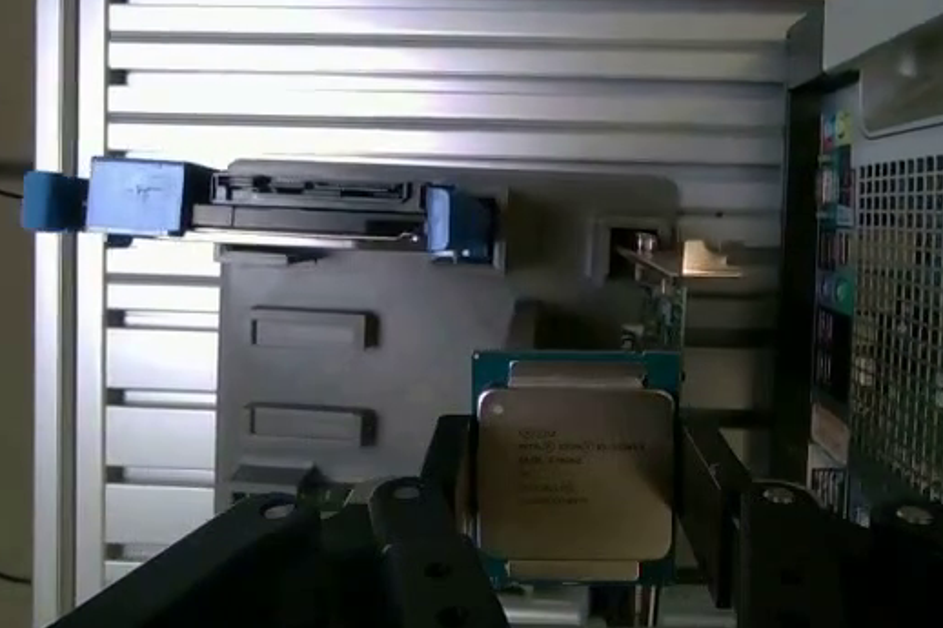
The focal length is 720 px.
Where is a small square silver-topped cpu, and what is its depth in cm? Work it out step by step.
Position in the image: (574, 455)
Endpoints: (478, 477), (673, 480)
Apparent size = √((673 − 478)² + (480 − 477)²) = 195 px
Real size ≈ 3.9 cm
Depth = focal length × real size ÷ apparent size = 720 × 3.9 ÷ 195 = 14.4 cm
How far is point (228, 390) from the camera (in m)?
0.345
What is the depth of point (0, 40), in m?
1.198
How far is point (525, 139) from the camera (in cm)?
34.5
